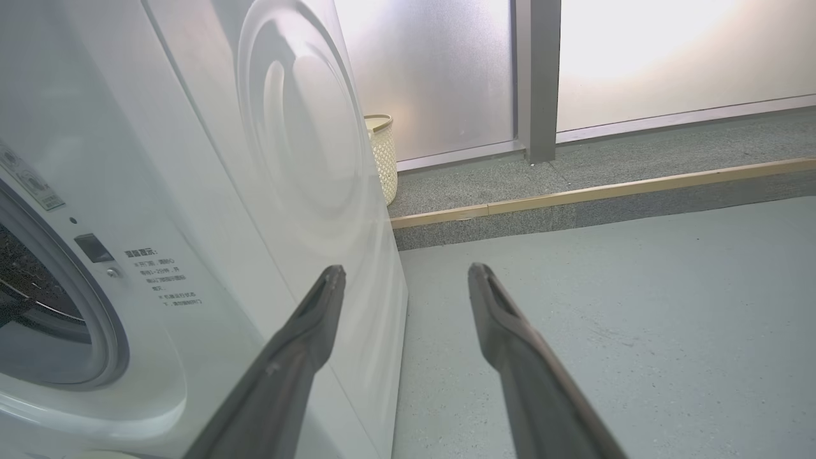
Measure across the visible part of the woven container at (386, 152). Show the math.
True size ≈ 23.1 cm
Opposite edges: (377, 115), (396, 190)
Size in pixels = sqrt((396 - 377)^2 + (190 - 115)^2) = 77 px
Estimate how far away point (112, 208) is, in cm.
17.6
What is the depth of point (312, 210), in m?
0.329
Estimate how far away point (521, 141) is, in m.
1.082
